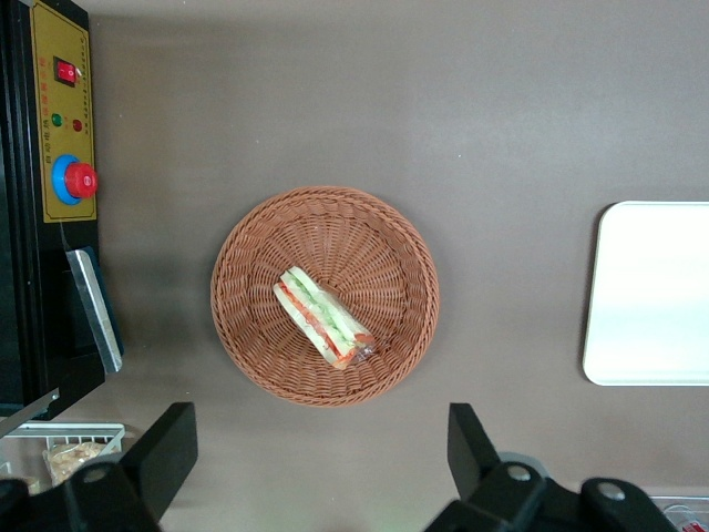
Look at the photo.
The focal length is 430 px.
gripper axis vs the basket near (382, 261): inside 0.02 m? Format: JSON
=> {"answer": false}
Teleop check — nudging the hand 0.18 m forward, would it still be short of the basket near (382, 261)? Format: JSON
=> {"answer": true}
